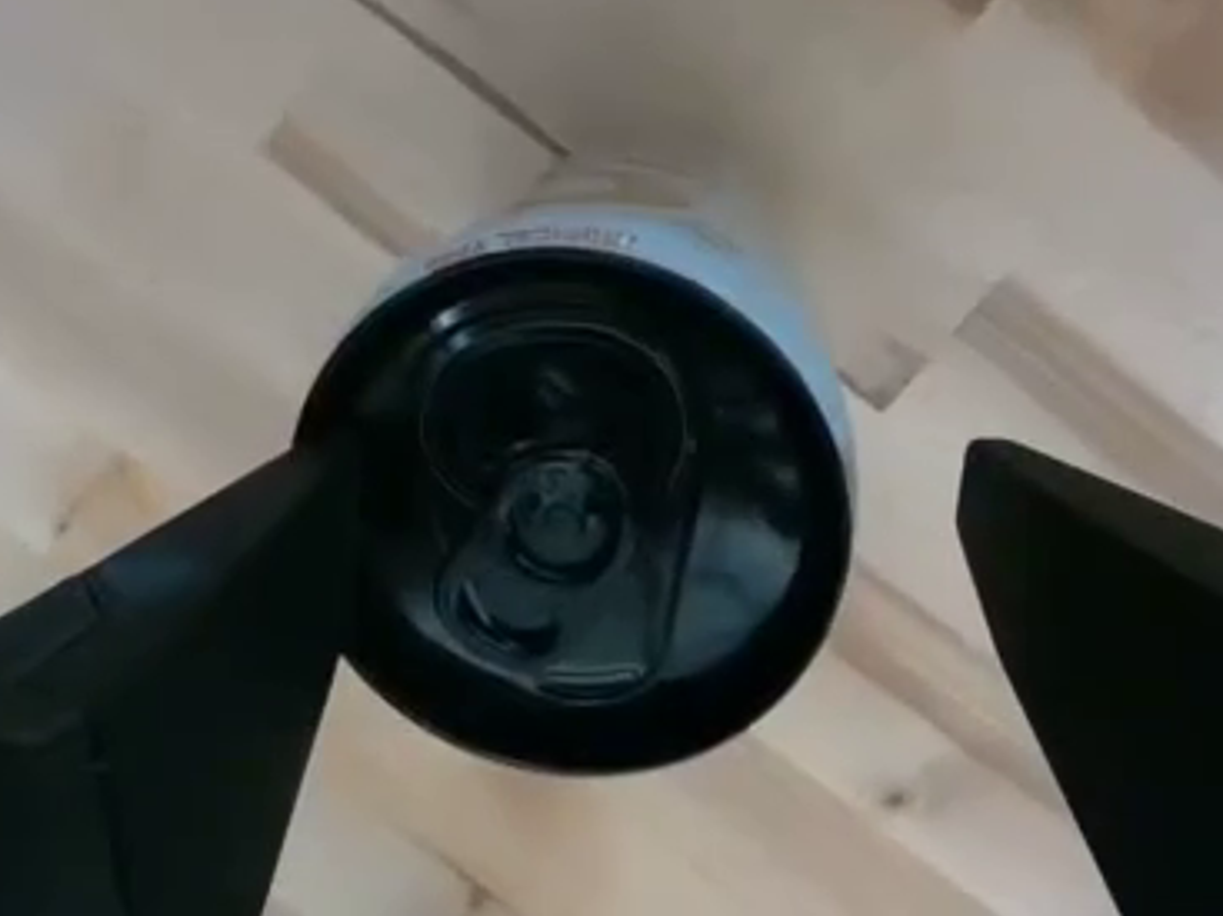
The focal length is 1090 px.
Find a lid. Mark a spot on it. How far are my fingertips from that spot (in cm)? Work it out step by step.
Where the fingertips would meet: at (688, 494), depth ≈ 10.9 cm
Lid: at (601, 464), depth ≈ 11.2 cm
Forward = object depth − fingertip depth = 11.2 − 10.9 = 0.3 cm
Right of the fingertips ≈ -0.9 cm
Down from the fingertips ≈ -0.3 cm
Total distance = √(forward² + right² + down²) = √(0.3² + (-0.9)² + (-0.3)²) = 1.0 cm
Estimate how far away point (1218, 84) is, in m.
0.232
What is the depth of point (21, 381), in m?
0.279
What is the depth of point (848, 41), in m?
0.237
